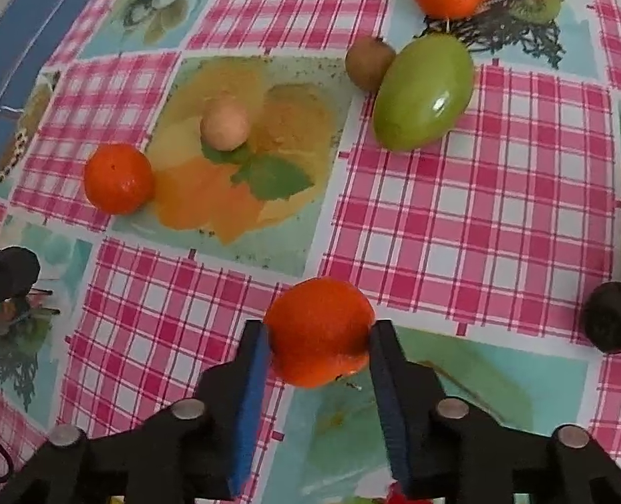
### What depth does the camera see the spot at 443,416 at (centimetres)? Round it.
approx. 8 centimetres

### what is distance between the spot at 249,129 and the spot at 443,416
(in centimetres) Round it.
approx. 15 centimetres

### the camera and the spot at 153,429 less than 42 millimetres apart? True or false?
false

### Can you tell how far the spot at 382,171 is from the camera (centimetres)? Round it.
approx. 17 centimetres

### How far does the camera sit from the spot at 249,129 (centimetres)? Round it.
approx. 19 centimetres

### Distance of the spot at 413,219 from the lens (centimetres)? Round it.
approx. 16 centimetres

